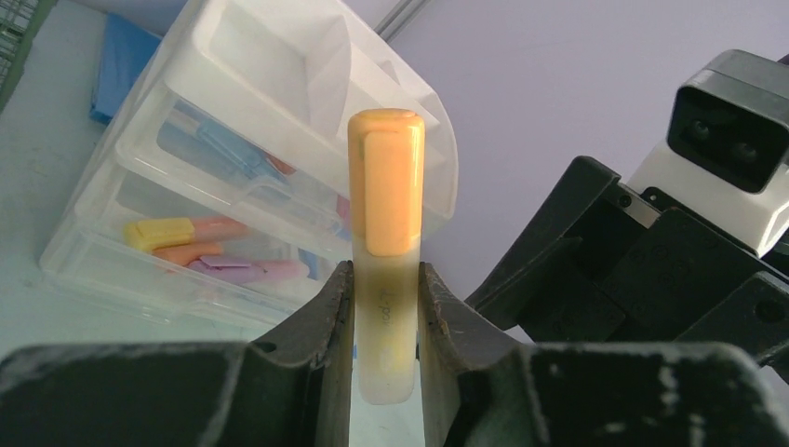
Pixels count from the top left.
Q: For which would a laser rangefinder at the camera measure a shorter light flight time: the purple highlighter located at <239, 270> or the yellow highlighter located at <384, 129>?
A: the yellow highlighter
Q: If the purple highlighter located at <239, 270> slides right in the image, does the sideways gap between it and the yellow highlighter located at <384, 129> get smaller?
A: yes
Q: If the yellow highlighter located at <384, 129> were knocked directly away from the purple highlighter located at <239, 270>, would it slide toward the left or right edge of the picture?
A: right
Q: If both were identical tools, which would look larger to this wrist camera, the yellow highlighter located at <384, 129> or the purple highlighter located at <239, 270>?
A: the yellow highlighter
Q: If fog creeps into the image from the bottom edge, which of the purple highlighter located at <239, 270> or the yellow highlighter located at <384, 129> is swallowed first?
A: the purple highlighter
